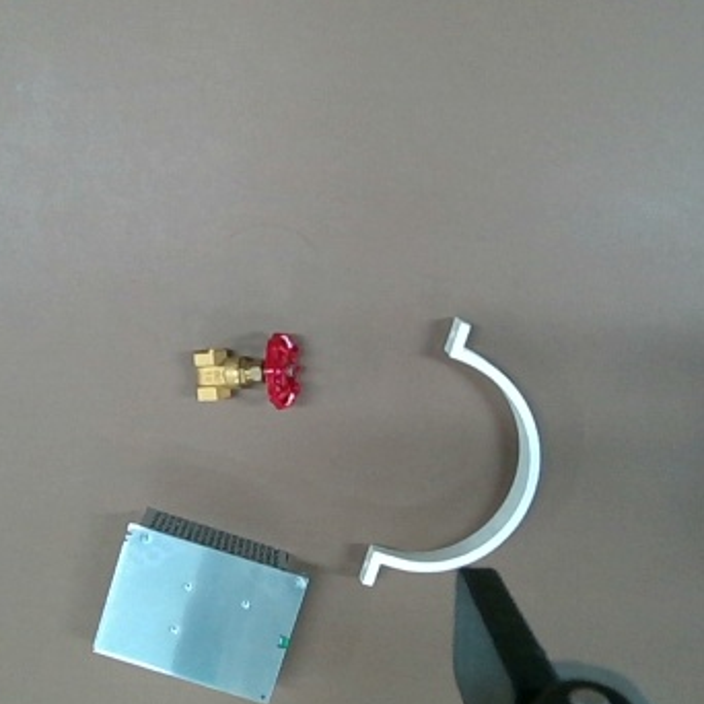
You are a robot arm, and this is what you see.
### Does moving the grey box at x=202, y=608 to the image centre require increasing its x-coordinate?
Yes.

### If the white curved clamp were pushed directly toward the centre of the photo, which way would it move in the image, left or right?
Left.

